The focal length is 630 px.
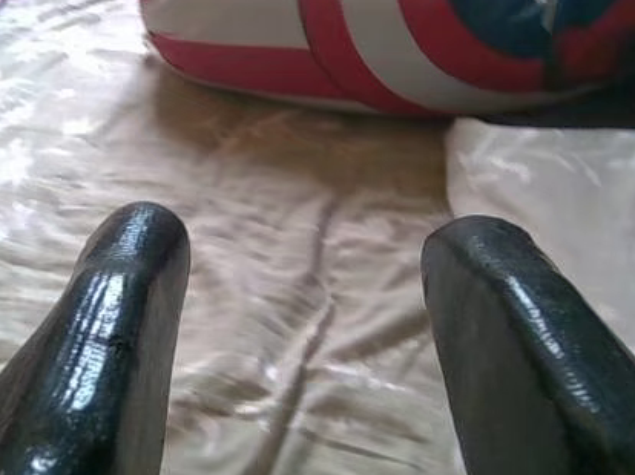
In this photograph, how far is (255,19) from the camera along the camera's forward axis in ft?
2.258

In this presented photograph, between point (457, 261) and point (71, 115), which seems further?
point (71, 115)

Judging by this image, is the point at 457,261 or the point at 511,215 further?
the point at 511,215

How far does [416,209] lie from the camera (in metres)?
0.657

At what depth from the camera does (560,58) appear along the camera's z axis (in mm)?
659

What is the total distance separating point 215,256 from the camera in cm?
59.7

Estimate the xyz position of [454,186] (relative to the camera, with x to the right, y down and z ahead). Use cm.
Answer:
(13.2, -5.0, 61.1)

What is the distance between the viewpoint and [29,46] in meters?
0.890

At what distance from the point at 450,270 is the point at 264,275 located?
49.0 centimetres

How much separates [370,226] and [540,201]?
176mm

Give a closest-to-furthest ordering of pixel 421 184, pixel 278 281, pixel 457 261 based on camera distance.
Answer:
1. pixel 457 261
2. pixel 278 281
3. pixel 421 184

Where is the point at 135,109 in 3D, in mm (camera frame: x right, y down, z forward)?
(-238, -167, 781)

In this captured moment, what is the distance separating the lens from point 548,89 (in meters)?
0.683

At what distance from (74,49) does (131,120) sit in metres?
0.226

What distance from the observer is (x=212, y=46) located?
0.723 metres

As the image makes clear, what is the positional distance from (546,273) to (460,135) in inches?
22.58

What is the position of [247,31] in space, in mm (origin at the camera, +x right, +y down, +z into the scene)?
(-81, -238, 698)

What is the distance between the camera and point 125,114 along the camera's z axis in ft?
2.532

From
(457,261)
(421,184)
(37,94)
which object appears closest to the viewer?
(457,261)

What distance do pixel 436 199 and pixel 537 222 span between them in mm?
173

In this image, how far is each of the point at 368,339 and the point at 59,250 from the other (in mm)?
315

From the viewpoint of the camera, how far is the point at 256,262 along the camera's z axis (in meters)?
0.593

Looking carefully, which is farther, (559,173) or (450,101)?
(450,101)
